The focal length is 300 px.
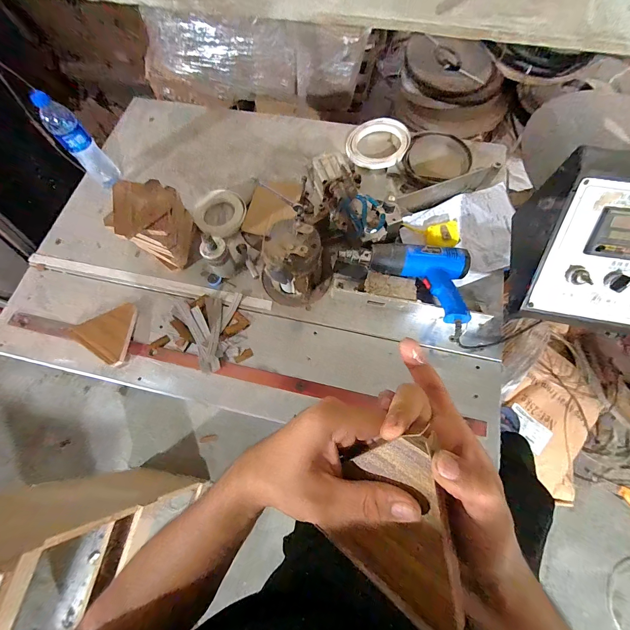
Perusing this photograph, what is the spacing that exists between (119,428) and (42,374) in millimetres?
555

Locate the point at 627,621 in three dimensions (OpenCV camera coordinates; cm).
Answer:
(113.4, 111.2, 109.7)

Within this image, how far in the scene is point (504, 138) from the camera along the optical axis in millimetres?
1476

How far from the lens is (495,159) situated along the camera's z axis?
793 millimetres

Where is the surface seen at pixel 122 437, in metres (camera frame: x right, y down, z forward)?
(-0.941, 0.600, 1.483)

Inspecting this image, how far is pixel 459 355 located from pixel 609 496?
125.9 cm

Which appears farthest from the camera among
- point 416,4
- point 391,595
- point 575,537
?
point 575,537

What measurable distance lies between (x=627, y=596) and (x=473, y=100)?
2082 mm

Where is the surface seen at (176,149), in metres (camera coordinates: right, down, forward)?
(-0.416, -0.497, 0.910)

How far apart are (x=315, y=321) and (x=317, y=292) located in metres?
0.067

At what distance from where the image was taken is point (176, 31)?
4.291 feet

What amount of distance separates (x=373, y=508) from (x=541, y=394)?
1272mm

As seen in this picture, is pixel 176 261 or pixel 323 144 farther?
pixel 323 144

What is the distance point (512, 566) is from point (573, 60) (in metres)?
1.899

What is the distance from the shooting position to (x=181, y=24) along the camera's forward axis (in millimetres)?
1282

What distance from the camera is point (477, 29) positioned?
78.7 centimetres

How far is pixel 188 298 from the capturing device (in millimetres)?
704

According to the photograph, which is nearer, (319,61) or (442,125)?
(319,61)

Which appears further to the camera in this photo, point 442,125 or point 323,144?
point 442,125

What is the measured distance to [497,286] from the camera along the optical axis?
2.281ft

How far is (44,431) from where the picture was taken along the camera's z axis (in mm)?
1396

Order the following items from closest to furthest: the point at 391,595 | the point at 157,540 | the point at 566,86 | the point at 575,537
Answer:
the point at 391,595 < the point at 157,540 < the point at 575,537 < the point at 566,86

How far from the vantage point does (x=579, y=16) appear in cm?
71.3
